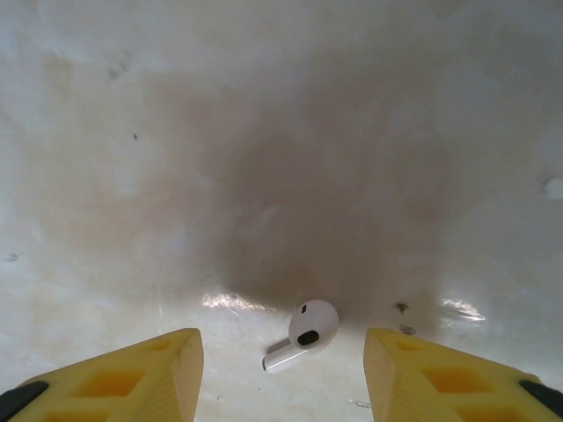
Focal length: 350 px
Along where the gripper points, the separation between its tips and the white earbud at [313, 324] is 1.3 centimeters.
